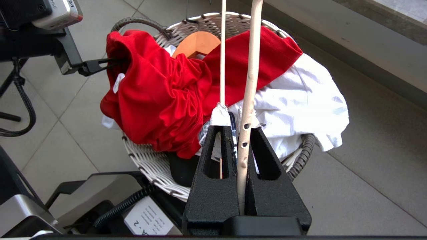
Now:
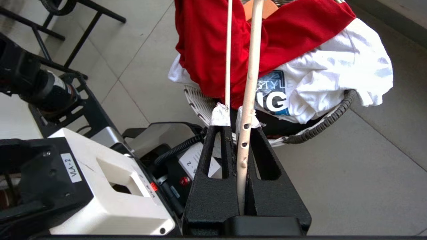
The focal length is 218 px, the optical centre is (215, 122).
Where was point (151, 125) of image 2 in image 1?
[92, 177]
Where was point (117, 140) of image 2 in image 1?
[30, 212]
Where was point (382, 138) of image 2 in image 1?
[344, 168]
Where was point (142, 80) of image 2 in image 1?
[87, 119]
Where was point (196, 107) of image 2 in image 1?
[137, 157]
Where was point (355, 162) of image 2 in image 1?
[322, 196]
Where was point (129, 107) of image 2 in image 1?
[73, 151]
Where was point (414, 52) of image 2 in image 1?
[359, 80]
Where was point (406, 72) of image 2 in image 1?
[356, 100]
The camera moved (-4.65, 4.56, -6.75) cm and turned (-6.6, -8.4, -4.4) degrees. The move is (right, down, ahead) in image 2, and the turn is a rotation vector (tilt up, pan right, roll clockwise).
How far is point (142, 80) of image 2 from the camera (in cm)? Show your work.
Match in image 1: (87, 119)
Lens distortion: small
With the camera's turn undone = (87, 119) rotated by (6.6, 8.4, 4.4) degrees = (127, 87)
Disparity in x = 127 - 142 = -15 px
Pixels from centre = 127 - 215 = -88 px
Depth = (focal length * move right - pixels from centre * move ahead) / disparity = (218 * (-4.65) - (-88) * (-6.75)) / (-15) = (-1013.7 - 594) / (-15) = -1607.7 / (-15) = 107.2 cm
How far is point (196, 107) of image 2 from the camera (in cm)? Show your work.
Match in image 1: (137, 157)
Lens distortion: small
With the camera's turn undone = (137, 157) rotated by (6.6, 8.4, 4.4) degrees = (171, 126)
Disparity in x = 171 - 196 = -25 px
Pixels from centre = 171 - 215 = -44 px
Depth = (focal length * move right - pixels from centre * move ahead) / disparity = (218 * (-4.65) - (-44) * (-6.75)) / (-25) = (-1013.7 - 297) / (-25) = -1310.7 / (-25) = 52.4 cm
